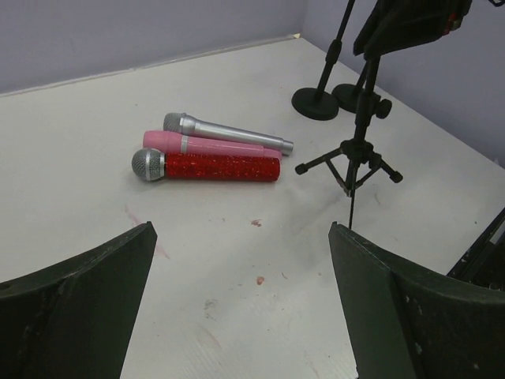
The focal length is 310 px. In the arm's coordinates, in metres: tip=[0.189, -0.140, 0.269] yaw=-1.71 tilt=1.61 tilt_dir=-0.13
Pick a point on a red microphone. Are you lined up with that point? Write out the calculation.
Red microphone: pixel (151, 165)
Going straight down, the gripper lands at: (213, 366)
Error right in the picture ≈ -0.117 m
Error up in the picture ≈ 0.251 m
Picture right, in the arm's axes = (cos(yaw), sin(yaw)) = (cos(-1.71), sin(-1.71)) = (-0.139, -0.990)
Picture up, in the arm's axes = (-sin(yaw), cos(yaw)) = (0.990, -0.139)
Move = error right · picture right + error up · picture up = -0.117 · (-0.139, -0.990) + 0.251 · (0.990, -0.139) = (0.265, 0.081) m
New position = tip + move = (0.189, -0.140) + (0.265, 0.081) = (0.454, -0.059) m
Length of the move = √(0.265² + 0.081²) = 0.277 m
Lined up (within 0.02 m)? 0.277 ≥ 0.02, so no
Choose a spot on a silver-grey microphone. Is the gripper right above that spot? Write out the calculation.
Silver-grey microphone: pixel (181, 122)
Going straight down, the gripper lands at: (213, 366)
Error right in the picture ≈ -0.091 m
Error up in the picture ≈ 0.359 m
Picture right, in the arm's axes = (cos(yaw), sin(yaw)) = (cos(-1.71), sin(-1.71)) = (-0.139, -0.990)
Picture up, in the arm's axes = (-sin(yaw), cos(yaw)) = (0.990, -0.139)
Move = error right · picture right + error up · picture up = -0.091 · (-0.139, -0.990) + 0.359 · (0.990, -0.139) = (0.368, 0.040) m
New position = tip + move = (0.189, -0.140) + (0.368, 0.040) = (0.557, -0.100) m
Length of the move = √(0.368² + 0.040²) = 0.370 m
Lined up (within 0.02 m)? 0.370 ≥ 0.02, so no
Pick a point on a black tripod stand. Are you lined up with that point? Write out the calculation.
Black tripod stand: pixel (358, 150)
Going straight down, the gripper lands at: (213, 366)
Error right in the picture ≈ 0.160 m
Error up in the picture ≈ 0.226 m
Picture right, in the arm's axes = (cos(yaw), sin(yaw)) = (cos(-1.71), sin(-1.71)) = (-0.139, -0.990)
Picture up, in the arm's axes = (-sin(yaw), cos(yaw)) = (0.990, -0.139)
Move = error right · picture right + error up · picture up = 0.160 · (-0.139, -0.990) + 0.226 · (0.990, -0.139) = (0.201, -0.190) m
New position = tip + move = (0.189, -0.140) + (0.201, -0.190) = (0.390, -0.330) m
Length of the move = √(0.201² + (-0.190)²) = 0.277 m
Lined up (within 0.02 m)? 0.277 ≥ 0.02, so no
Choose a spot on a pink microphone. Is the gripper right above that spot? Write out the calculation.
Pink microphone: pixel (166, 141)
Going straight down, the gripper lands at: (213, 366)
Error right in the picture ≈ -0.108 m
Error up in the picture ≈ 0.311 m
Picture right, in the arm's axes = (cos(yaw), sin(yaw)) = (cos(-1.71), sin(-1.71)) = (-0.139, -0.990)
Picture up, in the arm's axes = (-sin(yaw), cos(yaw)) = (0.990, -0.139)
Move = error right · picture right + error up · picture up = -0.108 · (-0.139, -0.990) + 0.311 · (0.990, -0.139) = (0.323, 0.064) m
New position = tip + move = (0.189, -0.140) + (0.323, 0.064) = (0.512, -0.076) m
Length of the move = √(0.323² + 0.064²) = 0.329 m
Lined up (within 0.02 m)? 0.329 ≥ 0.02, so no
